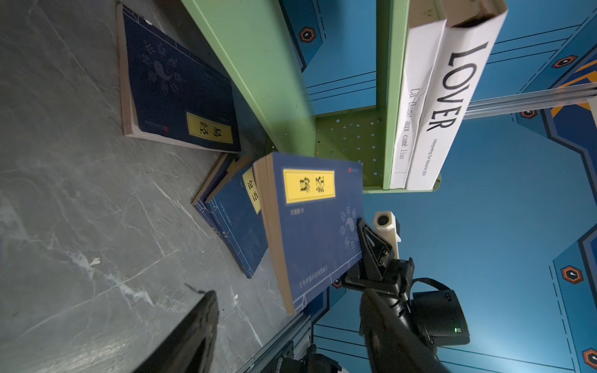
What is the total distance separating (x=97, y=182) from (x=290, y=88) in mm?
285

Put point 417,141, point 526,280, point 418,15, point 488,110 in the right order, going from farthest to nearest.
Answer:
point 488,110 → point 526,280 → point 417,141 → point 418,15

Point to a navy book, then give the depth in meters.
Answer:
(309,225), 0.215 meters

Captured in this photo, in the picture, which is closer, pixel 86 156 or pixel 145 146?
pixel 86 156

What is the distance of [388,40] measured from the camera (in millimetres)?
172

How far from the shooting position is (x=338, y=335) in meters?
0.777

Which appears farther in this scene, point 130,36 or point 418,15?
point 130,36

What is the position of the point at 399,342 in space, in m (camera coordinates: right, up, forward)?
(0.035, -0.048, 0.067)

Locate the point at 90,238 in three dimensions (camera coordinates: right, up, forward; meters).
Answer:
(-0.187, -0.049, 0.195)

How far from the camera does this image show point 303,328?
28.68 inches

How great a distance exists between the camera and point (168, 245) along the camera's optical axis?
0.270 meters

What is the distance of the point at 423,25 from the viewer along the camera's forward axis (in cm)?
16.0

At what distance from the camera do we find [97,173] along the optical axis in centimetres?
20.2

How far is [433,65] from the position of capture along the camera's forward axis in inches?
7.25

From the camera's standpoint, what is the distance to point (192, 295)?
300mm

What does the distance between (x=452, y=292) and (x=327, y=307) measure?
1.925ft

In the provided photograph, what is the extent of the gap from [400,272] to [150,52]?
42.0 cm

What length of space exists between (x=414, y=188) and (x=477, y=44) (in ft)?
0.781
